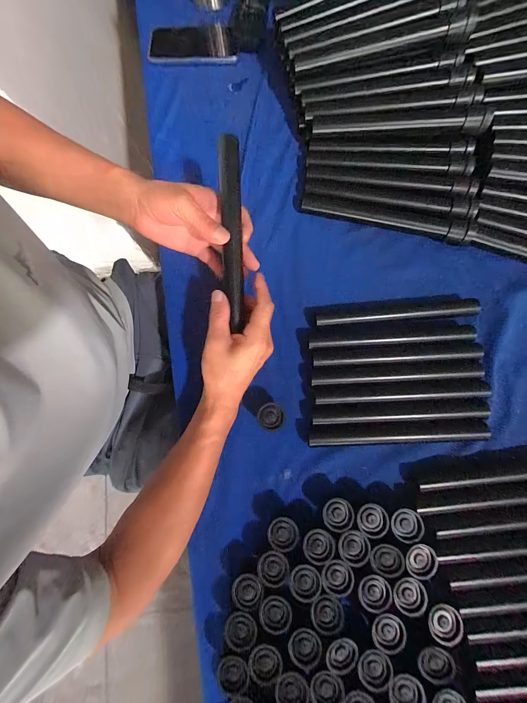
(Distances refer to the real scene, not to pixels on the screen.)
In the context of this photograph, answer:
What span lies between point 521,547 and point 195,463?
37.9 centimetres

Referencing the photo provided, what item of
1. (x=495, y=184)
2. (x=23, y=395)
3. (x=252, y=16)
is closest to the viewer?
(x=23, y=395)

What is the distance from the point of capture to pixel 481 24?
383 millimetres

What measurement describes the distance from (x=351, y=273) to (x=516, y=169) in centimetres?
27.1

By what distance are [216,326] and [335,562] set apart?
29.2 centimetres

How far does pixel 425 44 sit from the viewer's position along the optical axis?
376 millimetres

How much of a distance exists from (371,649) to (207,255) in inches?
18.97

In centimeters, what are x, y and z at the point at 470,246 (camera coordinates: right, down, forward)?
(30.6, -15.5, 38.6)

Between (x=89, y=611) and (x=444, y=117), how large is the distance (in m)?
0.72

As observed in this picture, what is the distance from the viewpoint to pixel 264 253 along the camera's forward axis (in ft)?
1.28

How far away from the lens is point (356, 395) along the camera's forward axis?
33.9cm

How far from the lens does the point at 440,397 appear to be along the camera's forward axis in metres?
0.33

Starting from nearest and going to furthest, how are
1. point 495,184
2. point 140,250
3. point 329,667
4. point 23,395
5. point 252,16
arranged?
point 23,395, point 329,667, point 495,184, point 252,16, point 140,250

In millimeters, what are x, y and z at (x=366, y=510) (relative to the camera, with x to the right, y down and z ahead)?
(119, 184, 302)

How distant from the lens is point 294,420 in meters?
0.35

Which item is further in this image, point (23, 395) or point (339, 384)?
point (339, 384)

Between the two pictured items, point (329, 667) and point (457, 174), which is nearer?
point (329, 667)

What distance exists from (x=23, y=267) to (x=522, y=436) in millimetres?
581

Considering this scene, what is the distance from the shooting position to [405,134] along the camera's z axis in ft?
1.28

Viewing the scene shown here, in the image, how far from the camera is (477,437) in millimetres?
322

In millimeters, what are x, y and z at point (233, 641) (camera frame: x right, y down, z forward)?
(-32, 304, 274)

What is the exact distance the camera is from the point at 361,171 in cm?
40.0

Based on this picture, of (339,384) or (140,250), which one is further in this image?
(140,250)
